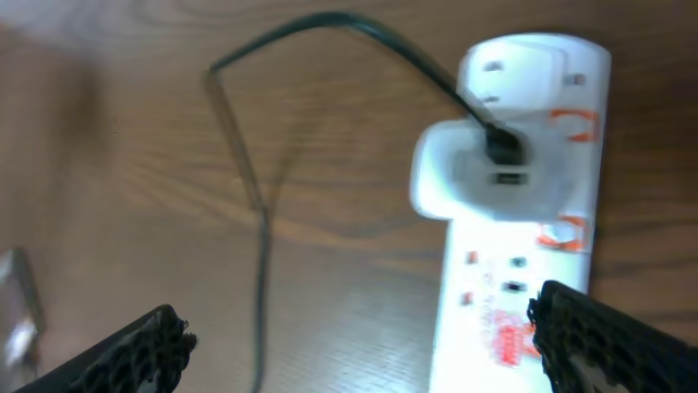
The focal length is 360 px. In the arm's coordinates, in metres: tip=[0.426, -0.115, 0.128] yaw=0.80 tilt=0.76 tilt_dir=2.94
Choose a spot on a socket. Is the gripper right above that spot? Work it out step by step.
Socket: pixel (524, 272)
Where the gripper would land: (443, 293)
Error right in the picture ≈ 0.043 m
Error up in the picture ≈ 0.012 m
Picture right, in the arm's axes = (cos(yaw), sin(yaw)) = (cos(0.80), sin(0.80)) = (0.697, 0.717)
Picture up, in the arm's axes = (-sin(yaw), cos(yaw)) = (-0.717, 0.697)
Move = error right · picture right + error up · picture up = 0.043 · (0.697, 0.717) + 0.012 · (-0.717, 0.697) = (0.021, 0.039) m
New position = tip + move = (0.426, -0.115) + (0.021, 0.039) = (0.447, -0.076) m
Distance to move = √(0.021² + 0.039²) = 0.044 m
Lined up (within 0.02 m)? 0.044 ≥ 0.02, so no
